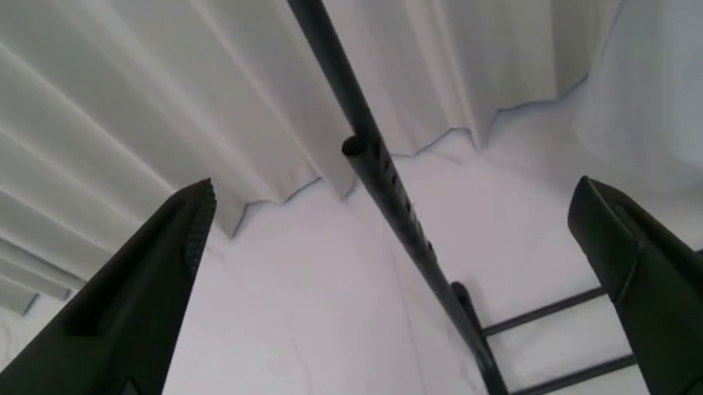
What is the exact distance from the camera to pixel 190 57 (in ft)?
3.352

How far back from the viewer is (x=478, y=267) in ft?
3.672

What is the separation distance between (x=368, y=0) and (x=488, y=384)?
2.803ft

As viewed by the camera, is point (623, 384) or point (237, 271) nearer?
point (623, 384)

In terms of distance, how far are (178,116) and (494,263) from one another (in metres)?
0.871

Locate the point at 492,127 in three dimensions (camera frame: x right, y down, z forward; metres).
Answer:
(0.414, -0.204, 1.344)

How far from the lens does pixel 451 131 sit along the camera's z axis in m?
1.390

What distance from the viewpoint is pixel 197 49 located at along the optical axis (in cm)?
101.0

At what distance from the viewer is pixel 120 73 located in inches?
41.73

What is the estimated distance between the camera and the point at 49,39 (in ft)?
3.065

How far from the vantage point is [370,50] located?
1.109 meters

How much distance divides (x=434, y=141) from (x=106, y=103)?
0.879 m

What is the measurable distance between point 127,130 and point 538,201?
1034mm

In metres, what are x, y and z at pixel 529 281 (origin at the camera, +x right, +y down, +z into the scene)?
(0.413, 0.195, 1.053)

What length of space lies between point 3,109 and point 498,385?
3.958 ft

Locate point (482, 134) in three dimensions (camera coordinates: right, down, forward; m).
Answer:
(0.364, -0.173, 1.273)

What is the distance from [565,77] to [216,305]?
1.170 meters

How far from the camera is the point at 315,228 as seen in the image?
1378 mm

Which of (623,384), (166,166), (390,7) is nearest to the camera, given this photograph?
(623,384)

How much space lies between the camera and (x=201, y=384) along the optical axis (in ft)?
3.997

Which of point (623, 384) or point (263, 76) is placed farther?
point (263, 76)

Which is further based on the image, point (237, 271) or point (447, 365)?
point (237, 271)

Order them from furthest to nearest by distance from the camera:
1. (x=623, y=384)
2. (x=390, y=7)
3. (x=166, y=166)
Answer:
1. (x=166, y=166)
2. (x=390, y=7)
3. (x=623, y=384)
